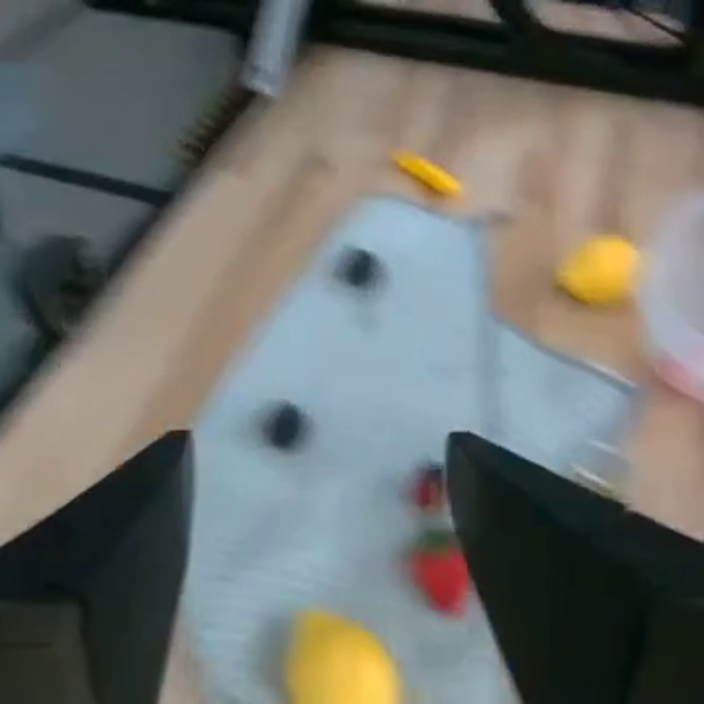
the strawberry @ (439, 566) from gripper fingertips - 18.5 cm
jaw alignment to the yellow lemon @ (343, 671) - right 1.4 cm, down 14.3 cm
gripper advance to level with the yellow lemon @ (343, 671) - 8.7 cm
